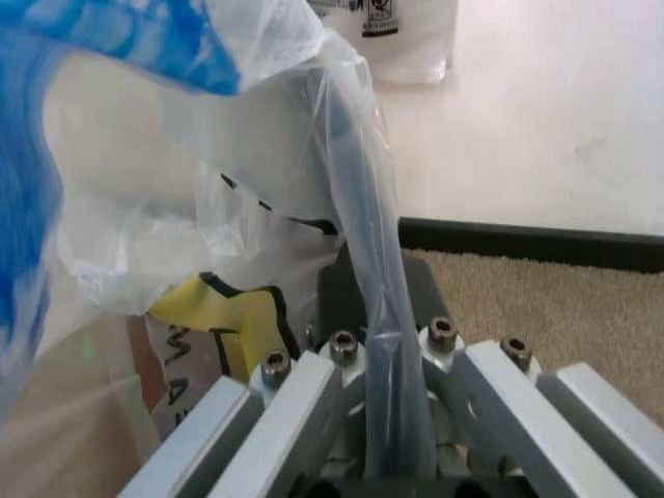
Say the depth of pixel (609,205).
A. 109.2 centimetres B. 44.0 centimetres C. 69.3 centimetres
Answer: B
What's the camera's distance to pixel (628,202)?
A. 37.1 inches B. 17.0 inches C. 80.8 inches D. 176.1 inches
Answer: B
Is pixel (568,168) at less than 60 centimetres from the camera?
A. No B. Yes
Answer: B
